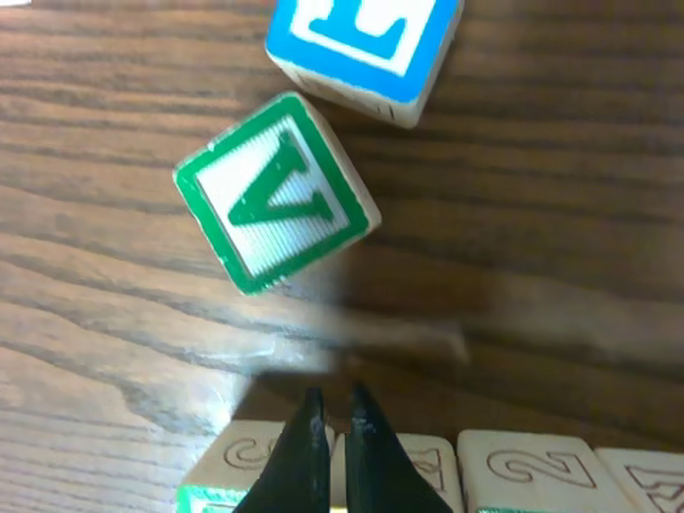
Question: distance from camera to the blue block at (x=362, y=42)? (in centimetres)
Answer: Around 8.0 centimetres.

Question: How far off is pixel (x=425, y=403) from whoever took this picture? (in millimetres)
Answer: Its depth is about 118 millimetres.

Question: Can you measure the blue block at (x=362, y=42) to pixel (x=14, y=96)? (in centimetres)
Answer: Just about 10.5 centimetres.

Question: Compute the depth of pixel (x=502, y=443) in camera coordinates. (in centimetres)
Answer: It's 11.0 centimetres away.

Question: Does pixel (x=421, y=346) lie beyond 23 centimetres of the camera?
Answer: No

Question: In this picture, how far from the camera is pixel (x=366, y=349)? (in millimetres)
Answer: About 118 millimetres.

